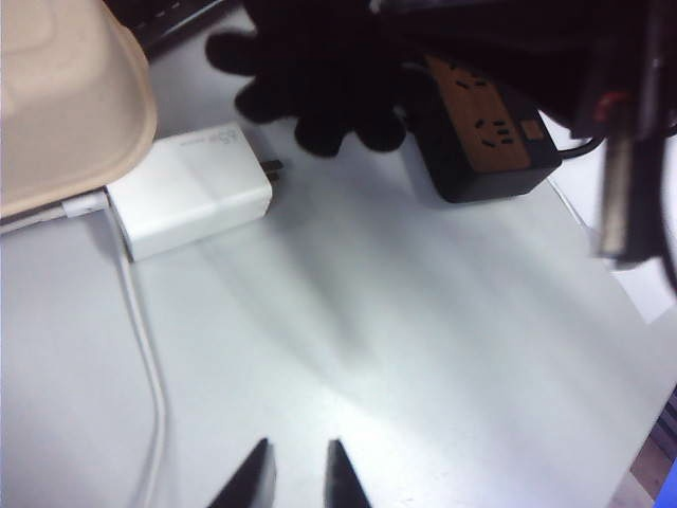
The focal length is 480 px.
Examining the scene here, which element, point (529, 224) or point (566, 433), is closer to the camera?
point (566, 433)

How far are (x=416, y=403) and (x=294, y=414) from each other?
6.3cm

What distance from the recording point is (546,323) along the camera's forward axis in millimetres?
289

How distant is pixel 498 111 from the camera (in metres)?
0.287

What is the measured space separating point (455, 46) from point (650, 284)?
246mm

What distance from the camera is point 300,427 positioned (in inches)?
8.74

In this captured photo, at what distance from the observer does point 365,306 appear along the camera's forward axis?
10.03 inches

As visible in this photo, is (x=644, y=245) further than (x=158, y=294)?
No

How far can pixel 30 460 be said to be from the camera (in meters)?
0.185

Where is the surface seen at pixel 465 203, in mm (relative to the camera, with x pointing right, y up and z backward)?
(75, 33, -303)

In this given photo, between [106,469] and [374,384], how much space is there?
0.122 meters

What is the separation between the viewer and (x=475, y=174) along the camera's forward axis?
0.869ft

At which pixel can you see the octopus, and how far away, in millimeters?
(317, 85), 203 millimeters

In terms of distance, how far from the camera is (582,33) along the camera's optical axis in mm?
134

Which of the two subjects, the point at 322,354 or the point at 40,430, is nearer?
the point at 40,430

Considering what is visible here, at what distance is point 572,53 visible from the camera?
171 mm

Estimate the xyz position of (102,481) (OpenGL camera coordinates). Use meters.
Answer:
(-0.097, -0.089, -0.190)

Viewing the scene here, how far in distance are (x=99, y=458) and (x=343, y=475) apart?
0.503ft
